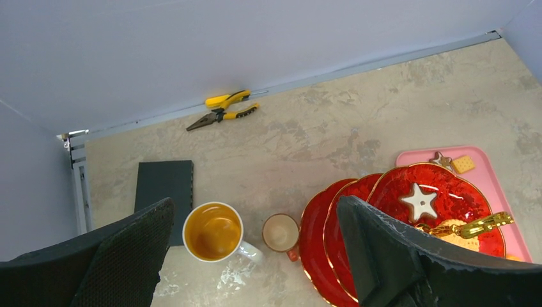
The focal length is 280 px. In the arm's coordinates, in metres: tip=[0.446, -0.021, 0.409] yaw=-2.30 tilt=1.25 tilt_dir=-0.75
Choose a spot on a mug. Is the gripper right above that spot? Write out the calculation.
Mug: pixel (281, 227)
Going straight down, the gripper lands at: (254, 251)
Gap right in the picture ≈ 0.049 m
Gap up in the picture ≈ 0.052 m
Picture right, in the arm's axes = (cos(yaw), sin(yaw)) = (cos(-2.30), sin(-2.30)) = (-0.666, -0.746)
Picture up, in the arm's axes = (-sin(yaw), cos(yaw)) = (0.746, -0.666)
Move = gap right * picture right + gap up * picture up = 0.049 * (-0.666, -0.746) + 0.052 * (0.746, -0.666) = (0.006, -0.071) m
Goal = tip + move = (0.446, -0.021) + (0.006, -0.071) = (0.452, -0.092) m
Distance to move = sqrt(0.006^2 + (-0.071)^2) = 0.071 m
Lined up (within 0.02 m)? 0.071 >= 0.02, so no
